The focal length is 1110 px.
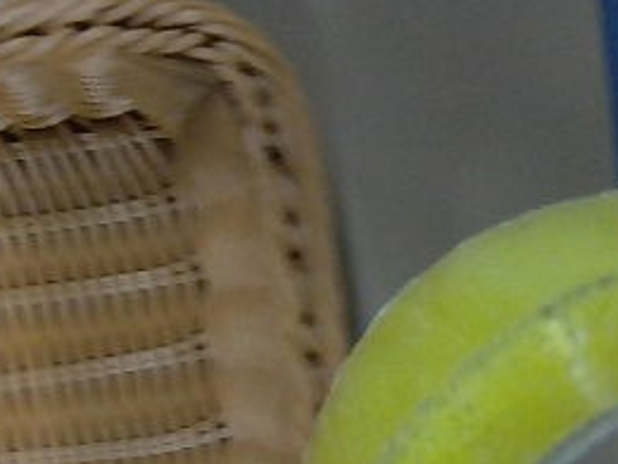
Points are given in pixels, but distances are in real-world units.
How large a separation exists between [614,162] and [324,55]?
0.311ft

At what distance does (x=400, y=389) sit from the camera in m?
0.13

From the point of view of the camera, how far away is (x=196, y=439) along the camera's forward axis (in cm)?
34.0

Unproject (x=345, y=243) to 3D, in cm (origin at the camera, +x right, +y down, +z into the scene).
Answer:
(1.1, 0.4, 34.8)

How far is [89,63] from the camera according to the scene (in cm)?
29.0

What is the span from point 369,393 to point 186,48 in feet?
0.53

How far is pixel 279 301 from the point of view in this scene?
0.30 meters

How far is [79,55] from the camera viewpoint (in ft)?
0.94

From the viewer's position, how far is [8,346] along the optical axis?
1.112 feet

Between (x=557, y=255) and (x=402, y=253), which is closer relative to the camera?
(x=557, y=255)

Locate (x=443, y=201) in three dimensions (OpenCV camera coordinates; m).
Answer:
(0.041, -0.010, 0.345)

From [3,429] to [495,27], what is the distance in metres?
0.19

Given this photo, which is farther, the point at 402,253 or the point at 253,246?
the point at 402,253

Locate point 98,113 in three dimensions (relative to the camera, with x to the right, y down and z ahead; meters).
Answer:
(-0.060, -0.034, 0.318)

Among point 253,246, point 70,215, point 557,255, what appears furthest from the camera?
point 70,215

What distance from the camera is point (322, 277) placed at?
11.72 inches

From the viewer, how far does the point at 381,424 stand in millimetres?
132

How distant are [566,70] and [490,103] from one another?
25mm

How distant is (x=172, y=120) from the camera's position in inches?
12.46

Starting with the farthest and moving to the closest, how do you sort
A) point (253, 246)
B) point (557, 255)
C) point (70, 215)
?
point (70, 215) > point (253, 246) > point (557, 255)

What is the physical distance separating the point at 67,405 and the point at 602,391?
0.24 meters
